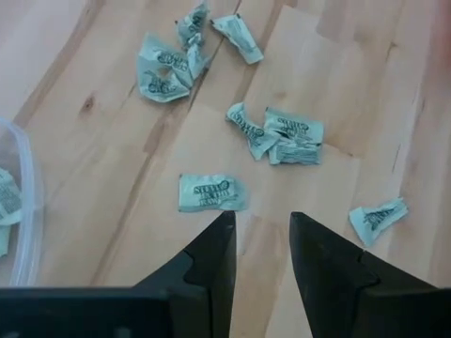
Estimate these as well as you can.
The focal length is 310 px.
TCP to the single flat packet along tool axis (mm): 146
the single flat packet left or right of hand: left
